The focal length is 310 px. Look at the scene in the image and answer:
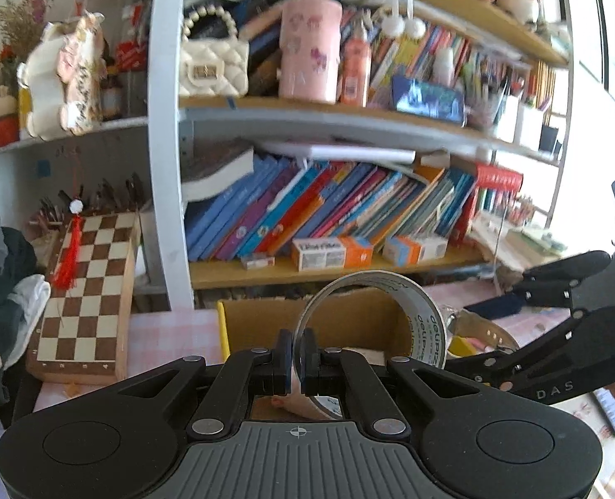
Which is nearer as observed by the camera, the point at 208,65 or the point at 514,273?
the point at 208,65

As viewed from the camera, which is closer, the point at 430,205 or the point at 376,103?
the point at 376,103

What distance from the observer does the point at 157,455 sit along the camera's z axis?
0.045 meters

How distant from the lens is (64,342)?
29.0 cm

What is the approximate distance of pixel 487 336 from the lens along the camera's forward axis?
0.209 meters

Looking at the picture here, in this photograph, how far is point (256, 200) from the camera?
1.754ft

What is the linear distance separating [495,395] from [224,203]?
0.512 meters

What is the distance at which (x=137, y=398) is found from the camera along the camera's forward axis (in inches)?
2.46

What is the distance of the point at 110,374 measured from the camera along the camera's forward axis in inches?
11.26

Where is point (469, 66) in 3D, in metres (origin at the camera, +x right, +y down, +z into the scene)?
(0.340, -0.388, 0.503)

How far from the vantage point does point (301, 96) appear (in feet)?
1.320

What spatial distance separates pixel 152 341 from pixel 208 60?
40.9 centimetres

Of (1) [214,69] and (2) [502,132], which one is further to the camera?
(2) [502,132]

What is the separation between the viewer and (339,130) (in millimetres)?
674

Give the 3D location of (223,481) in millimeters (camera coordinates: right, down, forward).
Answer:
(-15, 41, 42)

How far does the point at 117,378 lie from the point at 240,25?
51.0 centimetres

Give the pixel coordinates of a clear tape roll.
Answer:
(382, 306)
